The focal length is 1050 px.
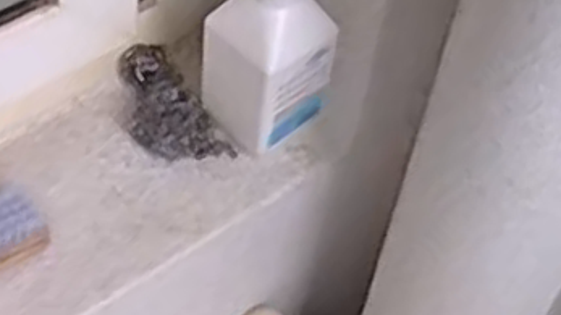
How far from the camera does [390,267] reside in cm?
67.3

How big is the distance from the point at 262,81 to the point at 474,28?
154 millimetres

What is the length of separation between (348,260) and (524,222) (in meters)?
0.279

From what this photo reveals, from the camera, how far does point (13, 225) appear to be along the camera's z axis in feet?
2.001

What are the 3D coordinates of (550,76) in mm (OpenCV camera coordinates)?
(123, -37, 499)

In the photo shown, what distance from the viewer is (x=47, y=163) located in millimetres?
678

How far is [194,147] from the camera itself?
69.5 centimetres

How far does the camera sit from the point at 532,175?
54.1 centimetres

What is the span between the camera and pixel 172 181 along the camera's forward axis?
0.684 m

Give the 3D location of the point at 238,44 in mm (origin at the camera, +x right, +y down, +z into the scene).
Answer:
(-26, -68, 634)

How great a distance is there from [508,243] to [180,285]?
212mm

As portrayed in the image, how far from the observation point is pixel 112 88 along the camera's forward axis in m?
0.727

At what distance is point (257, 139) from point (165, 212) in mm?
75

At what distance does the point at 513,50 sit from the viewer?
1.647ft

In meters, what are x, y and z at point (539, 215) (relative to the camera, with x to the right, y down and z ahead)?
(0.134, 0.031, 0.565)

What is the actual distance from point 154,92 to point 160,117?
2.0 centimetres

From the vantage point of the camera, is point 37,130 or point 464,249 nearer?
point 464,249

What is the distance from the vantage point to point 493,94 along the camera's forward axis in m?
0.523

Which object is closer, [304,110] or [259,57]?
[259,57]

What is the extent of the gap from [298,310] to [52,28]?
32.4cm

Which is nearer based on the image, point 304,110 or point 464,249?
point 464,249
